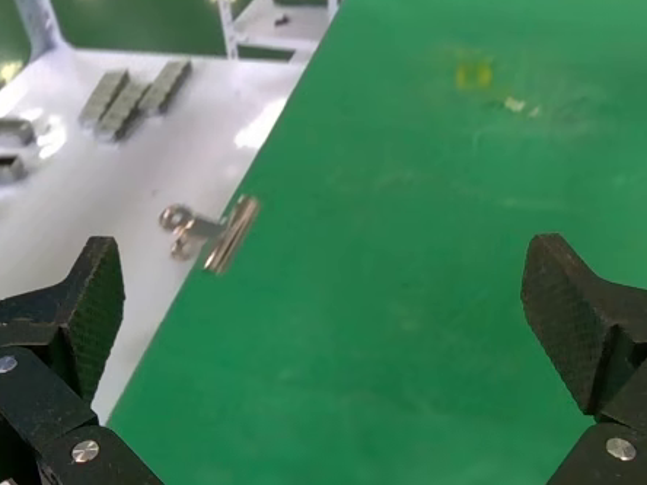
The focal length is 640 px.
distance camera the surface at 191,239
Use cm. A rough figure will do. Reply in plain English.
In camera coordinates, the surface at 191,239 has a depth of 44cm.
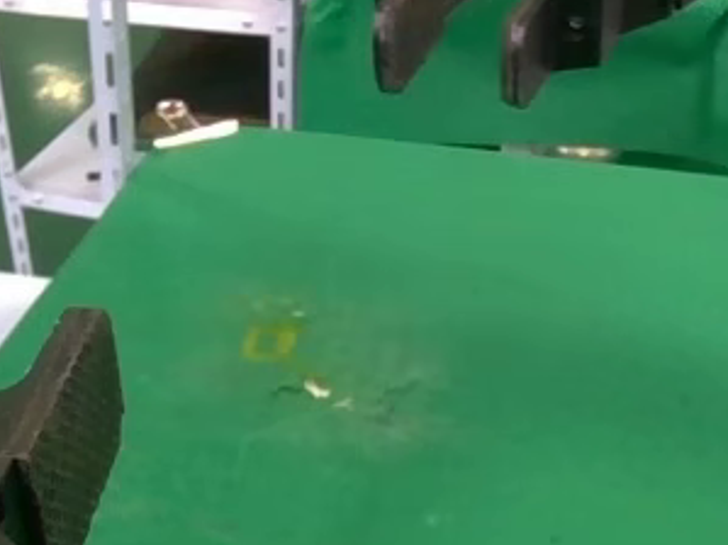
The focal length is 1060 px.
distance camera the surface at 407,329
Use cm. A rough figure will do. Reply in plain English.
In camera coordinates, the surface at 407,329 has a depth of 67cm.
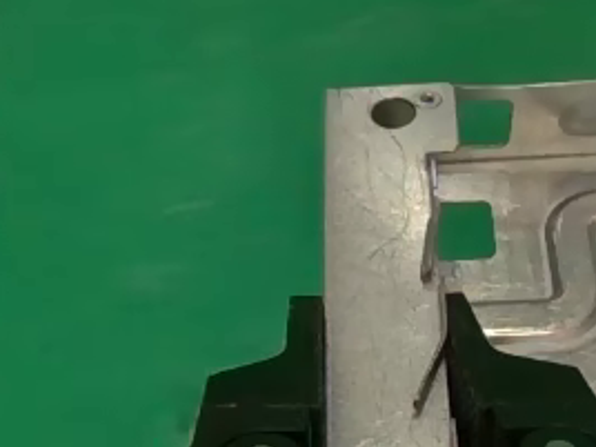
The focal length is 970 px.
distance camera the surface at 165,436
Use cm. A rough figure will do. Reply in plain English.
In camera coordinates, the surface at 165,436 has a depth of 24cm.
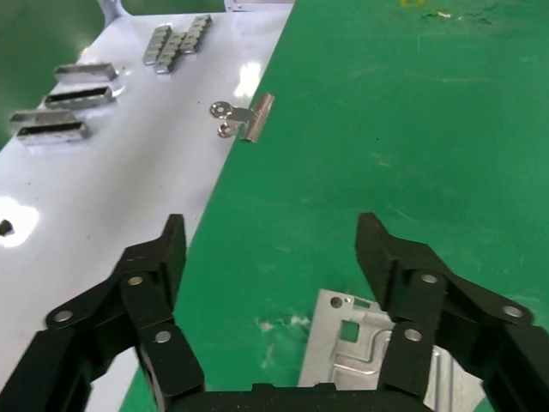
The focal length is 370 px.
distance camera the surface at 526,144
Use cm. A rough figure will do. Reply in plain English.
In camera coordinates, the surface at 526,144 has a depth of 35cm.
